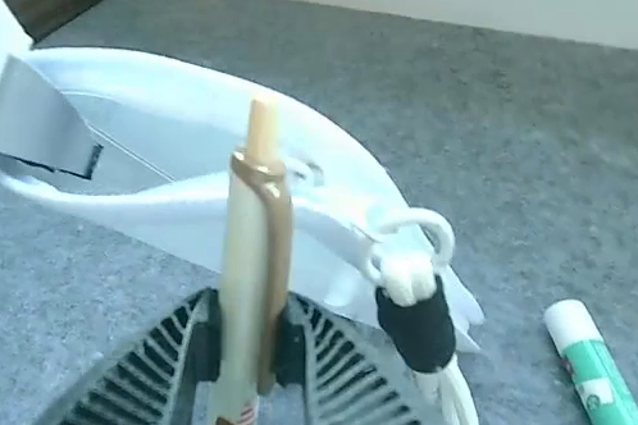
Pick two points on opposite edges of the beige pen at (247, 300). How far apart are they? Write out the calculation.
Physical size ≈ 1.4 cm
Edge pixels: (220, 297), (283, 304)
Size in the image = √((283 − 220)² + (304 − 297)²) = 63 px
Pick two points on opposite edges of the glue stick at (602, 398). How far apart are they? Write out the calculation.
Physical size ≈ 2.0 cm
Edge pixels: (584, 408), (627, 387)
Size in the image = √((627 − 584)² + (408 − 387)²) = 48 px
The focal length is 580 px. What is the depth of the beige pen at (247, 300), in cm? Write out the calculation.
Distance = focal length × physical size / size in the image = 580 × 1.4 / 63 = 12.9 cm
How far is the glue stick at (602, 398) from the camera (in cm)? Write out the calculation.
Distance = focal length × physical size / size in the image = 580 × 2.0 / 48 = 24.2 cm
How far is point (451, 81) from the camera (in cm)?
46.1
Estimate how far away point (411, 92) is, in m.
0.46
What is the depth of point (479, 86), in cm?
44.8
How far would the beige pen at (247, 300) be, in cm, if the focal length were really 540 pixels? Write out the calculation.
Distance = focal length × physical size / size in the image = 540 × 1.4 / 63 = 12.0 cm
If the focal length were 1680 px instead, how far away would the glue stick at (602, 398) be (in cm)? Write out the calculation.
Distance = focal length × physical size / size in the image = 1680 × 2.0 / 48 = 70.0 cm
